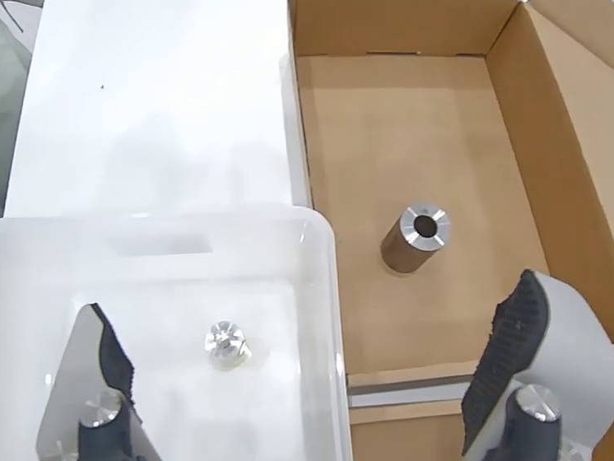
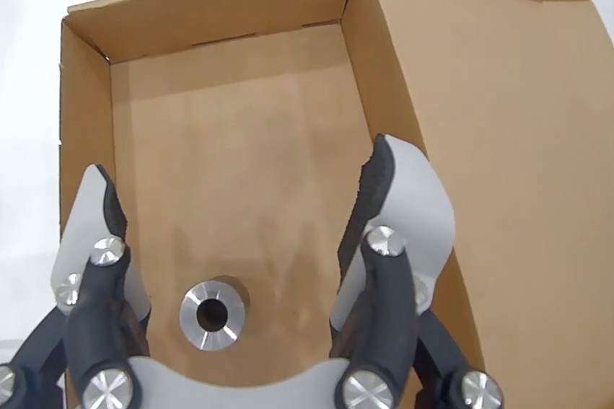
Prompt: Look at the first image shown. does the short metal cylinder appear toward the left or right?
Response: Right

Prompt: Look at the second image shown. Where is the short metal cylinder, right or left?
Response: Left

